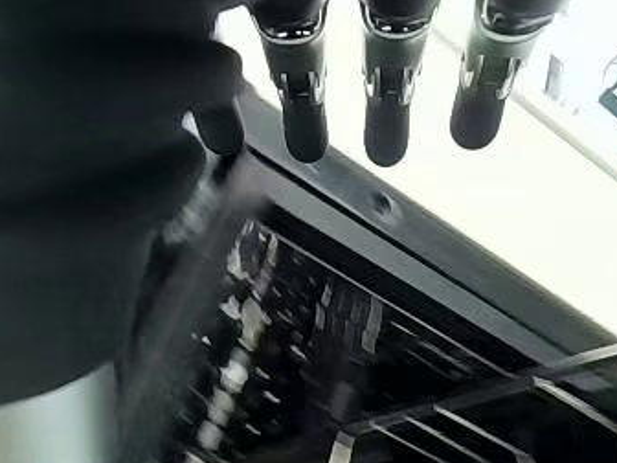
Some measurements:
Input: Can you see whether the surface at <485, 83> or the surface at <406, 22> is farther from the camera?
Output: surface at <485, 83>
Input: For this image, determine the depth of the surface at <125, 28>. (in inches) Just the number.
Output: 2.2
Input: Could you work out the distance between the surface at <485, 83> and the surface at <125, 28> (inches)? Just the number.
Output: 4.4
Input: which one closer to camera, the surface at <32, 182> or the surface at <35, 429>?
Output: surface at <32, 182>
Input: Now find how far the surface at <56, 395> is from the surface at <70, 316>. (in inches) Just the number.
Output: 1.2
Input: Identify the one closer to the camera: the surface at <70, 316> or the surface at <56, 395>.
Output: surface at <70, 316>
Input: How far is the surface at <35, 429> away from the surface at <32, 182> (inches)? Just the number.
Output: 2.4
